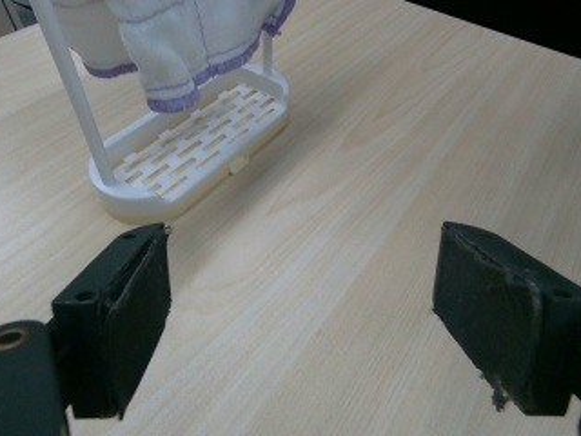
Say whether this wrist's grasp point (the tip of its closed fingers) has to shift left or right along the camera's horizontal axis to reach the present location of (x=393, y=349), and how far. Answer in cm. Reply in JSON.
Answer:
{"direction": "right", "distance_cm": 4.9}

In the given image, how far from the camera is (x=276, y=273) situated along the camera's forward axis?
230 millimetres

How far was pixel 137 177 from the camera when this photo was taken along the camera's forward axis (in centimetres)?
25.2

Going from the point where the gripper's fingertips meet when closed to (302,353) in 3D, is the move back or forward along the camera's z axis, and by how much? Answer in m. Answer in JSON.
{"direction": "forward", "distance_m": 0.088}

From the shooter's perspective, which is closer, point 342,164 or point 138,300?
point 138,300

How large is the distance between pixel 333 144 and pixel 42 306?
0.720 ft

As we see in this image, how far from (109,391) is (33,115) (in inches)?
12.26

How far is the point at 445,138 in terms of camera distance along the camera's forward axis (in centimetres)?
31.8

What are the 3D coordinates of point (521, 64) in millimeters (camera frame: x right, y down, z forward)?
(228, -152, 397)

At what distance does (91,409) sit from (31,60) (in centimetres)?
38.8

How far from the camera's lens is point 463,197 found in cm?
28.0

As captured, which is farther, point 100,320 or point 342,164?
point 342,164

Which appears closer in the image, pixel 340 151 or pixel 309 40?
pixel 340 151

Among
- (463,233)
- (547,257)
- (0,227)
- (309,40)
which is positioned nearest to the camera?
(463,233)

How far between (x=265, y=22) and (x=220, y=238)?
0.136m

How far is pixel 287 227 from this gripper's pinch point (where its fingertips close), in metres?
0.138

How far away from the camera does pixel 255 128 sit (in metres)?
0.286

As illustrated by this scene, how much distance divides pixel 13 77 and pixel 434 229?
36.7cm

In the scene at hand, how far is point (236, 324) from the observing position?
0.685 ft

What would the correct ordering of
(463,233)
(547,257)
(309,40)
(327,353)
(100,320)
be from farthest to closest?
(309,40) > (547,257) > (327,353) > (463,233) > (100,320)

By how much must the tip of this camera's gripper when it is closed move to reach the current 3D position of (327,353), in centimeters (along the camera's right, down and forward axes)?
(1.5, 6.2, 9.0)

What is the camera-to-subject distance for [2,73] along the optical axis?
33.2 centimetres

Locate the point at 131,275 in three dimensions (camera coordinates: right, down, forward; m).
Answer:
(-0.031, 0.011, 0.076)

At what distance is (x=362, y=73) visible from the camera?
1.211 feet

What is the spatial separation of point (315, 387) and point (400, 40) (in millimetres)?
359

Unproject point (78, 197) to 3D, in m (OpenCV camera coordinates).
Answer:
(-0.140, -0.014, 0.254)

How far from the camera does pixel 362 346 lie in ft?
0.681
